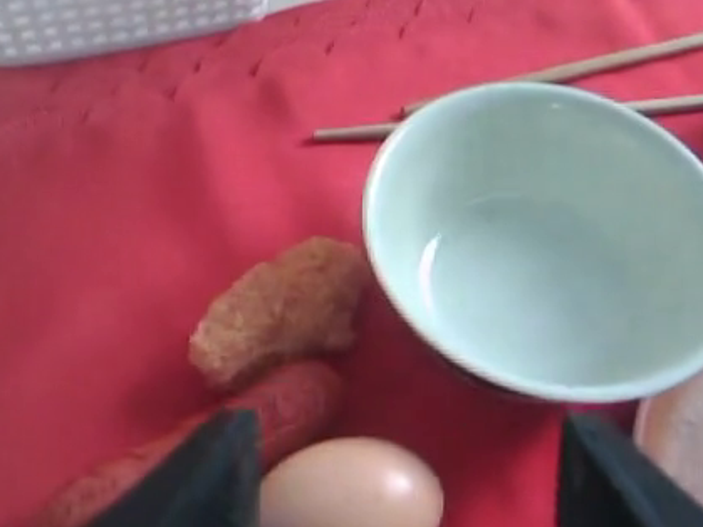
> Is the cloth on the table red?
Yes, it's red.
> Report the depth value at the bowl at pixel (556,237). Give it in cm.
It's about 31.8 cm away.
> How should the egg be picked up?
Gently, with a light grip, so the shell doesn't crack.
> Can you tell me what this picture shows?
A pale bowl sits on a red cloth with a pair of thin sticks like chopsticks behind it, and an egg, a red sausage and a brown, breaded-looking piece of food nearby.
